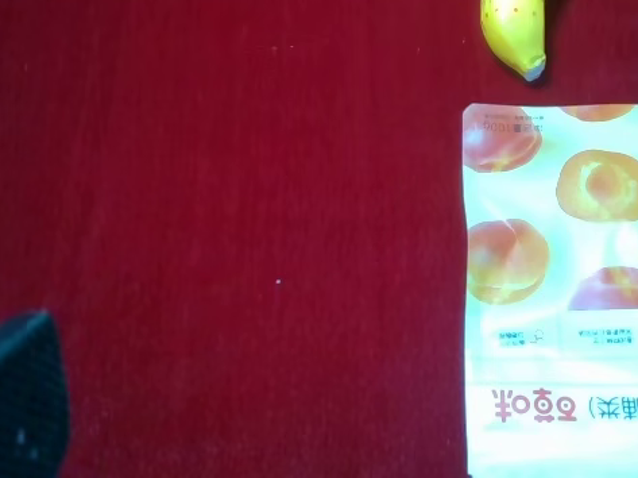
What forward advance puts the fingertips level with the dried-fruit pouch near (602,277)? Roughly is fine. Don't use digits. twenty-one centimetres
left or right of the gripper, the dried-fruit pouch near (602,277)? right
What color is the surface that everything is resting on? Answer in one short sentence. The surface is dark red.
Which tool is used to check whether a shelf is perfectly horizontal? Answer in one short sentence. A spirit level is used to check that.
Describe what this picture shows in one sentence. A shiny, pale snack packet printed with fruit lies on a dark red surface, with part of a yellow banana-like object above it and a dark, blurry shape at the left edge.
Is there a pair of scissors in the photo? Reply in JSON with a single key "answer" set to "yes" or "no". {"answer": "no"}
